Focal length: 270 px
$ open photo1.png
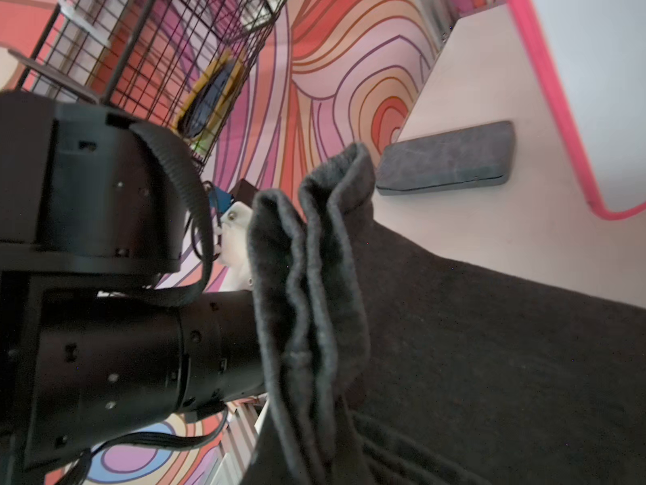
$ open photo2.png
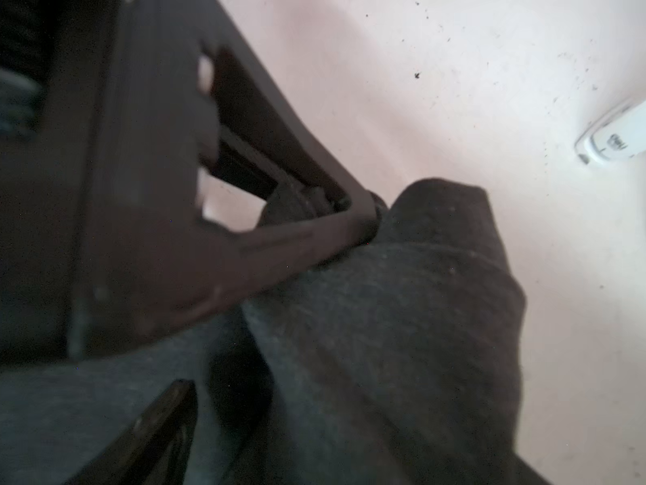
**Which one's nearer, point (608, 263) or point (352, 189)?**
point (352, 189)

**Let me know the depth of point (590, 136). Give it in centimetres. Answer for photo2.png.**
17.7

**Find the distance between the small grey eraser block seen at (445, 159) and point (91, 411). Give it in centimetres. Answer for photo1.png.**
37.9

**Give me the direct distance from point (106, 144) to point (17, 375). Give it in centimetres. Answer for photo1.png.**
8.4

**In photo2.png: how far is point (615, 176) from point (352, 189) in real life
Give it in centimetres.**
19.9

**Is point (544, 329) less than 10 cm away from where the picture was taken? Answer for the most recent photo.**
no

